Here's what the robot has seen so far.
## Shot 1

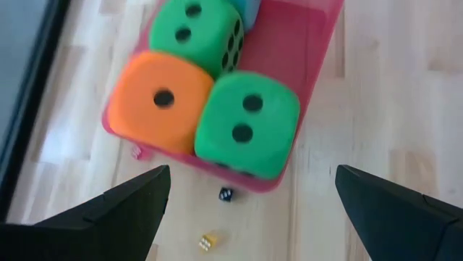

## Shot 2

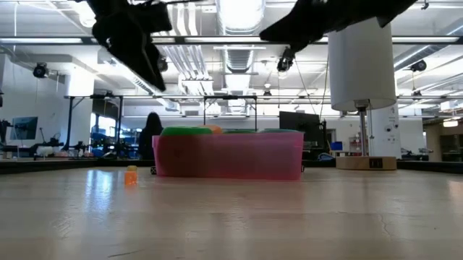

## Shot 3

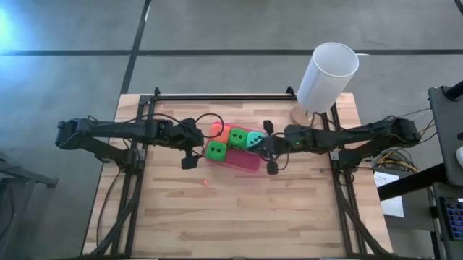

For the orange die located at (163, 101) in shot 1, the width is 0.075 m.
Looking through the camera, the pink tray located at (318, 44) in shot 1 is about 0.286 m away.
